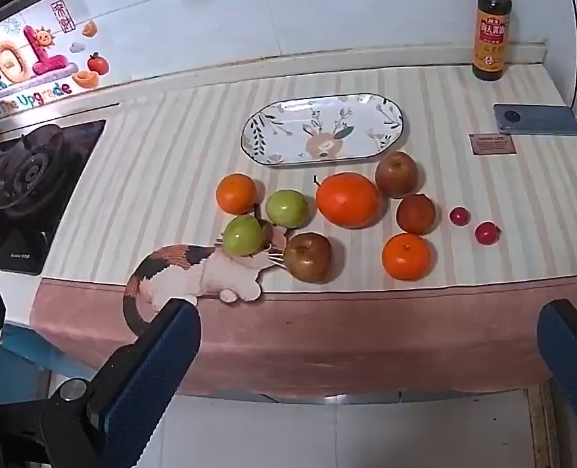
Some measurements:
sensor-to-point column 489, row 21 distance ... 560 millimeters
range to point column 236, row 436 ... 1178 millimeters
point column 448, row 194 depth estimate ... 559 millimeters
point column 508, row 370 observed depth ... 497 millimeters
